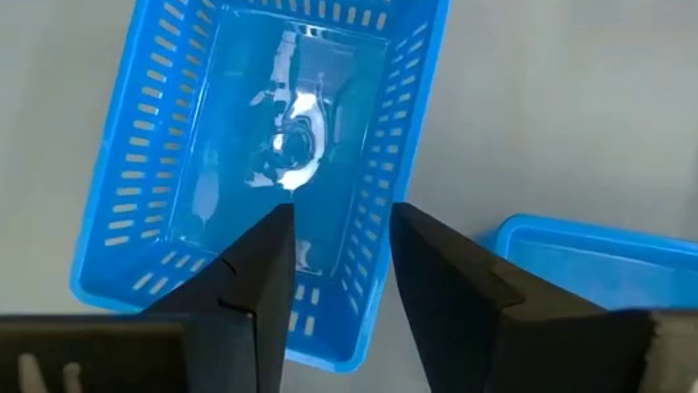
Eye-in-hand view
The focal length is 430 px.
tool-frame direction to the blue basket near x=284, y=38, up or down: up
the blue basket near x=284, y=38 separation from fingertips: 12.8 centimeters
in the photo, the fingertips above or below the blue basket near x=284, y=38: below
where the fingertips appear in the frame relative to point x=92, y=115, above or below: below
